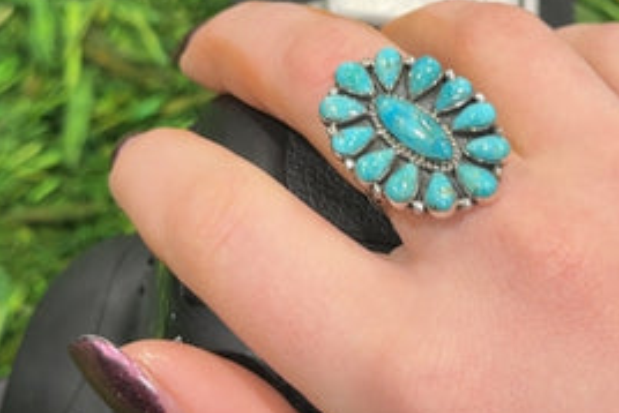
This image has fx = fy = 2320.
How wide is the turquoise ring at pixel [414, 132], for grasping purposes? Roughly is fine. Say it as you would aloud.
Twenty-five millimetres
